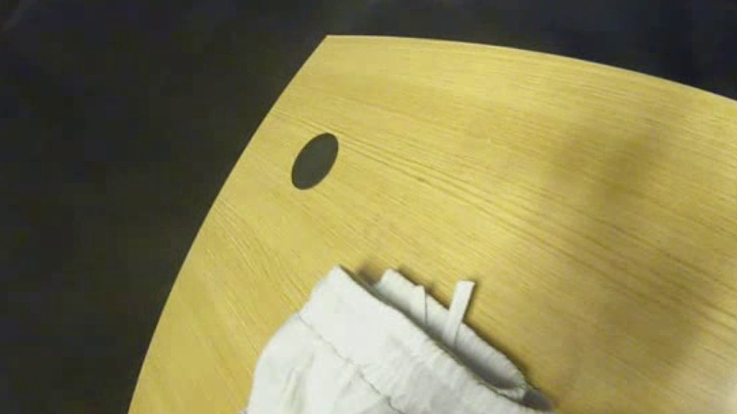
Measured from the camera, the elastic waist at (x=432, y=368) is 175 millimetres away.
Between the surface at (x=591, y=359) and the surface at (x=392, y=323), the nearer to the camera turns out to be the surface at (x=591, y=359).
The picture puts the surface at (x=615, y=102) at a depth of 203 millimetres.
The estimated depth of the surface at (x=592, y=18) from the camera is 437 millimetres.
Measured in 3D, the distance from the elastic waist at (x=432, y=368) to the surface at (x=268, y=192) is 264 millimetres.
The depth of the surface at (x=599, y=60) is 471 millimetres.
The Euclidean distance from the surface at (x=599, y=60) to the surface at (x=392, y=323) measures 482 millimetres.
